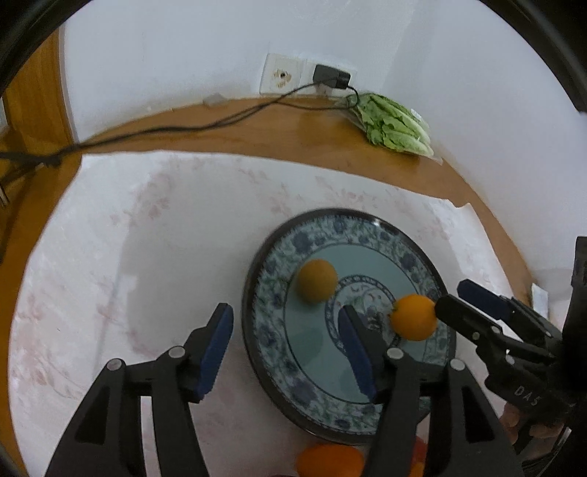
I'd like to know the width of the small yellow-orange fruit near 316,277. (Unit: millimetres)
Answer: around 25 millimeters
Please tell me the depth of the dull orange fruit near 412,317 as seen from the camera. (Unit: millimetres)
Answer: around 127 millimeters
